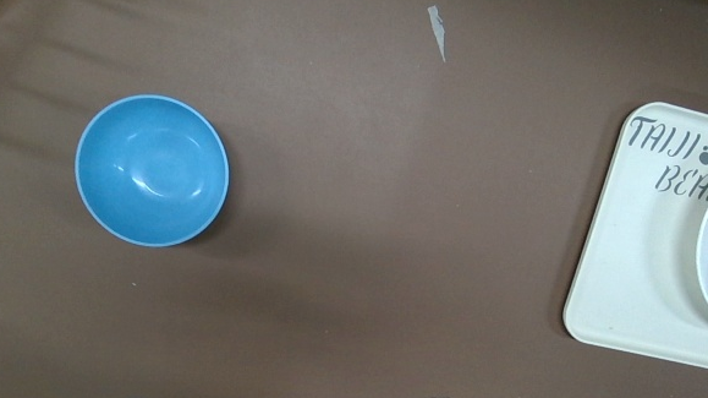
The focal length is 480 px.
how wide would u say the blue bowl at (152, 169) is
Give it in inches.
5.3 inches

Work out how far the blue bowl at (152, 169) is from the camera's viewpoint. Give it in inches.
18.2 inches

